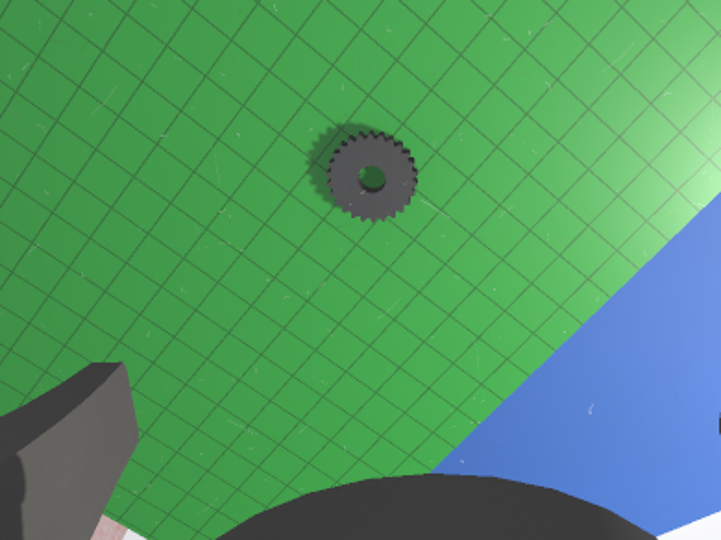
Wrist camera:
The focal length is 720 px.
**Question:** Find the gripper displacement, left-right and up-down in the camera view, that aligns it with pixel <165, 413>.
Options: 0.145 m to the right / 0.161 m up | 0.145 m to the right / 0.161 m down | 0.145 m to the left / 0.161 m down | 0.145 m to the left / 0.161 m up
**Answer:** 0.145 m to the left / 0.161 m down

**Question:** Hey, is the gear located at <379, 158> within 0.4 m of your fingertips right now?
Options: No | Yes
**Answer:** Yes

**Question:** sideways move needed to align with pixel <296, 169>?
Options: 0.062 m to the right | 0.062 m to the left
**Answer:** 0.062 m to the left

**Question:** What is the projected distance from the fingertips to pixel <296, 169> along the approach direction?
Options: 0.124 m | 0.240 m
**Answer:** 0.240 m

